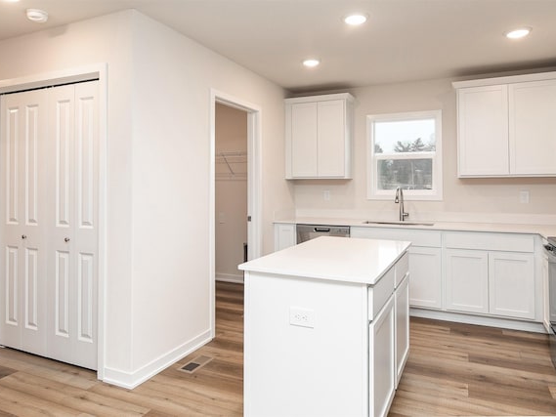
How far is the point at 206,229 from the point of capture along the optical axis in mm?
3376

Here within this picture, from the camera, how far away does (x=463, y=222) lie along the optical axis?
4.24 m

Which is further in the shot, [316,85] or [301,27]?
[316,85]

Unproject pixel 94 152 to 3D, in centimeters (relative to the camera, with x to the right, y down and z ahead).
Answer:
(-127, -39, 281)

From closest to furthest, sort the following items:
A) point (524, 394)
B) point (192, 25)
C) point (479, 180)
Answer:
point (524, 394) < point (192, 25) < point (479, 180)

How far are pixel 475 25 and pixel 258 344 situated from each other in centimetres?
269

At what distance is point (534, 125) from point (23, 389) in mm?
4546

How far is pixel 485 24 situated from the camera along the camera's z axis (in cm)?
292

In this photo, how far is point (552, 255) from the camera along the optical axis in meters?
2.73

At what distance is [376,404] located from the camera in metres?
1.85

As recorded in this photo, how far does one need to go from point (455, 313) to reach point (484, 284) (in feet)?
1.36

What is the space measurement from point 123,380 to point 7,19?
256 cm

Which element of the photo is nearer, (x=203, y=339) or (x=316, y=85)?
(x=203, y=339)

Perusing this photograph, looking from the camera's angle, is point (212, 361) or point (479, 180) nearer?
point (212, 361)

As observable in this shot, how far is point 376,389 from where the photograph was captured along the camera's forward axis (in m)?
1.84

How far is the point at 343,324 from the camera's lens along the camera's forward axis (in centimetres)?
179

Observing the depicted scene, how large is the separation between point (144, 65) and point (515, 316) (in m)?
3.66

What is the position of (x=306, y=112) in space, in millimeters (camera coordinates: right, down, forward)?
(329, -1112, 4692)

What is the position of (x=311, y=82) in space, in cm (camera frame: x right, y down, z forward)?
(38, -142, 457)

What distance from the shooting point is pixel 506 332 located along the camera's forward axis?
11.8 feet

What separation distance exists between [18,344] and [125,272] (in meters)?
1.37

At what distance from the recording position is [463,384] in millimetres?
2616

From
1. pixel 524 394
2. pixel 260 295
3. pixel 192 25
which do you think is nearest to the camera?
pixel 260 295
